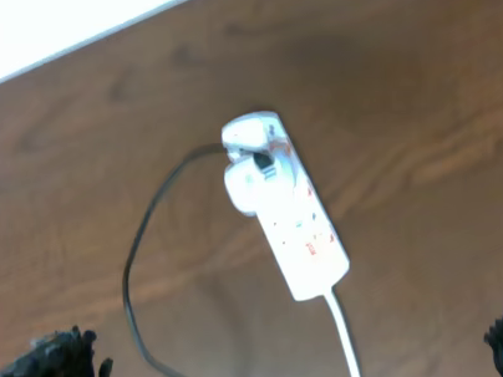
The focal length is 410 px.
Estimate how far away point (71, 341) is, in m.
0.087
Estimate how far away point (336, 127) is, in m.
0.467
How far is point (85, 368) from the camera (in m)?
0.092
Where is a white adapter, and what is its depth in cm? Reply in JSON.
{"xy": [267, 181], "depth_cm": 39.8}
